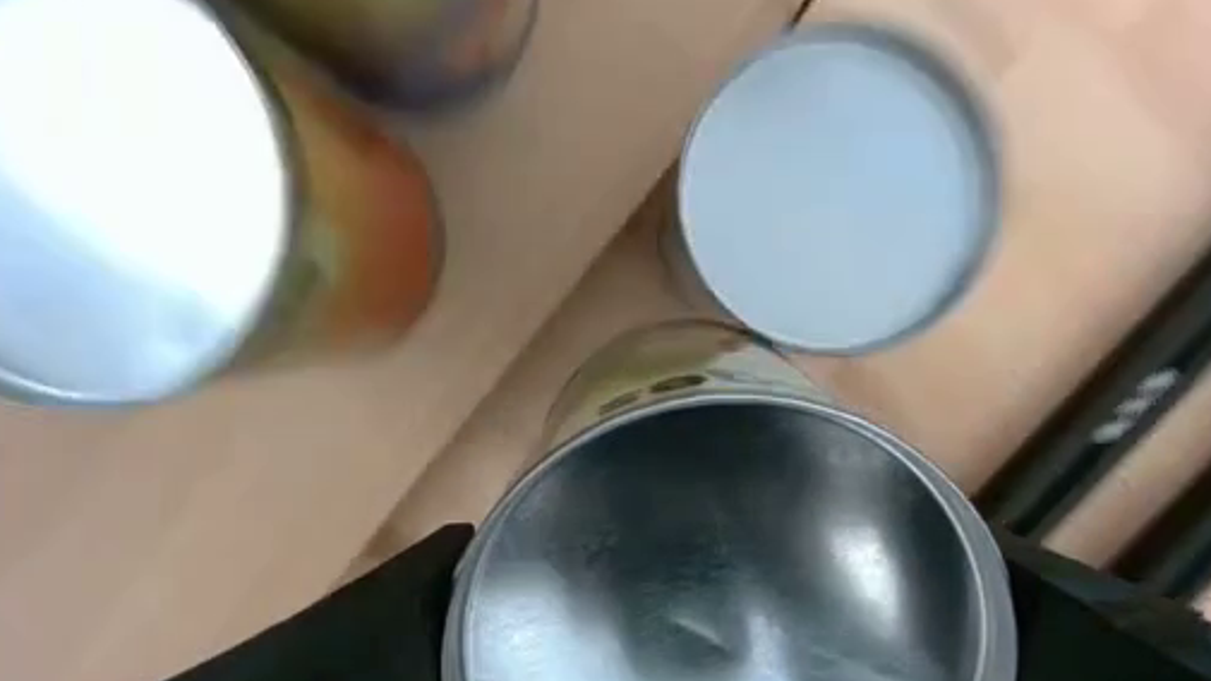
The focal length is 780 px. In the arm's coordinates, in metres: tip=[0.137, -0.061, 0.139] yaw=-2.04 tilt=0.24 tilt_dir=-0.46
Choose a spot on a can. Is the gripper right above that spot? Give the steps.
Can: at (730, 629)
Spot straight below the gripper: (726, 550)
Gap right in the picture ≈ -0.001 m
Gap up in the picture ≈ -0.004 m
Picture right, in the arm's axes = (cos(yaw), sin(yaw)) = (cos(-2.04), sin(-2.04)) = (-0.452, -0.892)
Picture up, in the arm's axes = (-sin(yaw), cos(yaw)) = (0.892, -0.452)
Move = gap right × picture right + gap up × picture up = -0.001 × (-0.452, -0.892) + (-0.004) × (0.892, -0.452) = (-0.003, 0.003) m
Goal = tip + move = (0.137, -0.061) + (-0.003, 0.003) = (0.134, -0.058) m
Distance to move = √((-0.003)² + 0.003²) = 0.004 m
Lined up (within 0.02 m)? 0.004 < 0.02, so yes
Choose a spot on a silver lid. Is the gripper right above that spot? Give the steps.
Silver lid: at (840, 166)
Spot straight below the gripper: (726, 550)
Gap right in the picture ≈ 0.028 m
Gap up in the picture ≈ 0.065 m
Picture right, in the arm's axes = (cos(yaw), sin(yaw)) = (cos(-2.04), sin(-2.04)) = (-0.452, -0.892)
Picture up, in the arm's axes = (-sin(yaw), cos(yaw)) = (0.892, -0.452)
Move = gap right × picture right + gap up × picture up = 0.028 × (-0.452, -0.892) + 0.065 × (0.892, -0.452) = (0.045, -0.054) m
Goal = tip + move = (0.137, -0.061) + (0.045, -0.054) = (0.182, -0.115) m
Distance to move = √(0.045² + (-0.054)²) = 0.070 m
Lined up (within 0.02 m)? 0.070 ≥ 0.02, so no
